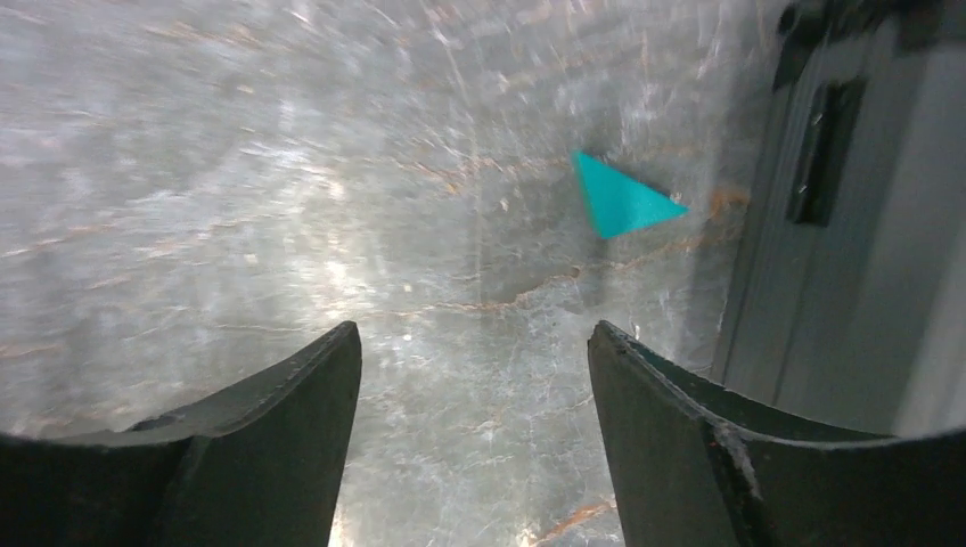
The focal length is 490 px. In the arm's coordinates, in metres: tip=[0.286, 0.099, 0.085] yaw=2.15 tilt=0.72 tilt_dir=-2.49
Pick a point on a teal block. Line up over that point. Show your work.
Teal block: pixel (629, 207)
Spot straight below the gripper: (487, 285)
Error right in the picture ~ 0.055 m
Error up in the picture ~ 0.036 m
Picture right, in the arm's axes = (cos(yaw), sin(yaw)) = (cos(2.15), sin(2.15)) = (-0.547, 0.837)
Picture up, in the arm's axes = (-sin(yaw), cos(yaw)) = (-0.837, -0.547)
Move = error right * picture right + error up * picture up = 0.055 * (-0.547, 0.837) + 0.036 * (-0.837, -0.547) = (-0.060, 0.026) m
Goal = tip + move = (0.286, 0.099) + (-0.060, 0.026) = (0.226, 0.125) m
Length of the move = sqrt((-0.060)**2 + 0.026**2) = 0.065 m
Lined up before moving (within 0.02 m)? 0.065 >= 0.02, so no
